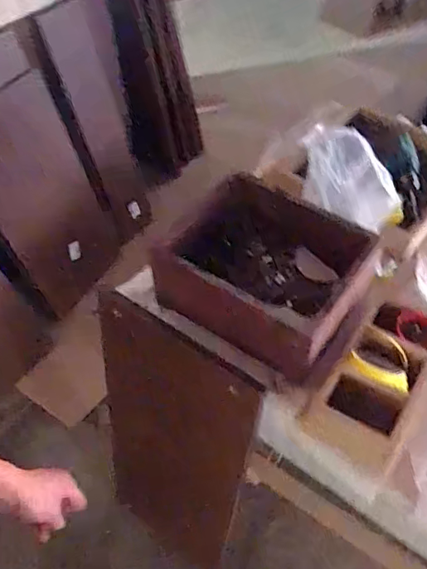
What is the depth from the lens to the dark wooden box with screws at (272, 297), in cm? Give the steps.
Edge pixels: (183, 218), (344, 316)
Physical size across the line of sight ~ 33.6 cm
Apparent size = sqrt((344 - 183)**2 + (316 - 218)**2) = 188 px
Focal length ~ 530 px
Distance = focal length * physical size / apparent size = 530 * 33.6 / 188 = 94.7 cm
